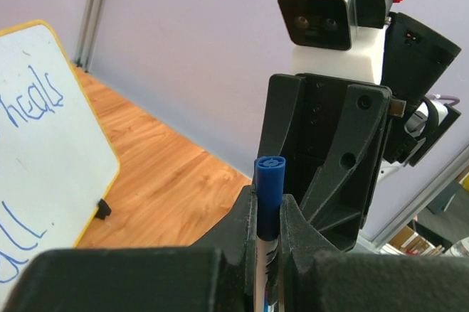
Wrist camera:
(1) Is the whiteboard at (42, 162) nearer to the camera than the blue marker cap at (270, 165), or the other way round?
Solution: blue marker cap
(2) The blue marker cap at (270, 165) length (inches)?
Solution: 1.4
